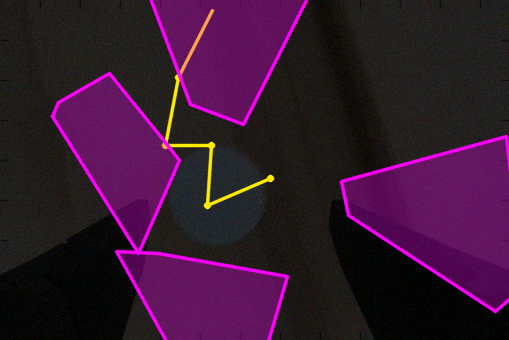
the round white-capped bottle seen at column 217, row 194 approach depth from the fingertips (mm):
41
